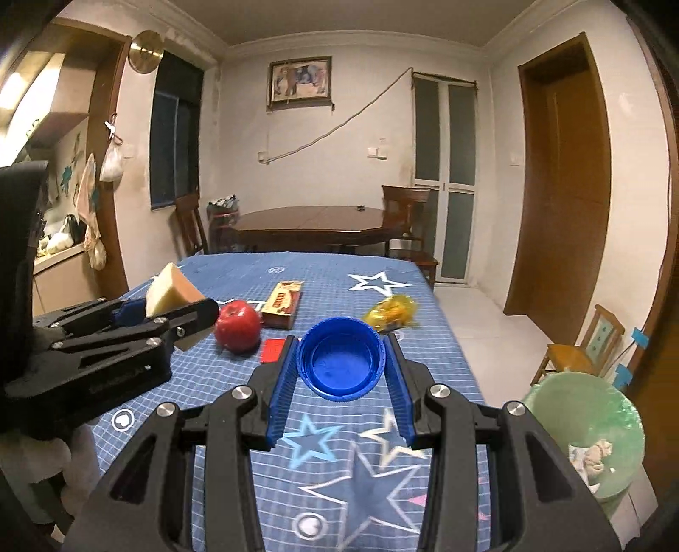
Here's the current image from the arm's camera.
Please verify whether the lens is less than 6 cm from the surface at (334, 381). Return a boolean.
Answer: false
Is the surface at (312, 248) further away from the camera than the surface at (535, 222)? Return a boolean.
Answer: false
Please compare the surface at (434, 122) and the surface at (453, 378) and say which is nearer to the camera.
Answer: surface at (453, 378)
Depth estimate for the surface at (349, 125), please. Report lengths in cm. Leave out the unit.
Answer: 193.4
